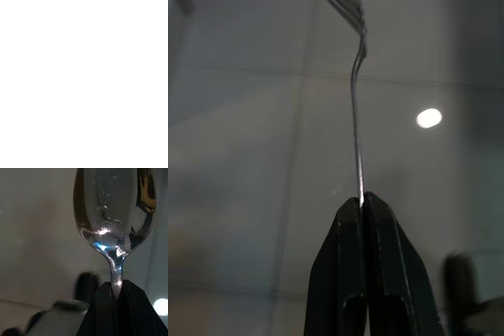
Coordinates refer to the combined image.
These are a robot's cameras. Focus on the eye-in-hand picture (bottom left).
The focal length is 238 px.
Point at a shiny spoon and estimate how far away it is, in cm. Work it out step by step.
Location: (115, 190)
Endpoints: (74, 210), (154, 210)
Apparent size = 154 - 74 = 80 px
Physical size ≈ 4.2 cm
Depth = focal length × physical size / apparent size = 238 × 4.2 / 80 = 12.5 cm
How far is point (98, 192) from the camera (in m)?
0.120
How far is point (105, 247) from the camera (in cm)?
12.2
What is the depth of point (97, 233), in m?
0.122
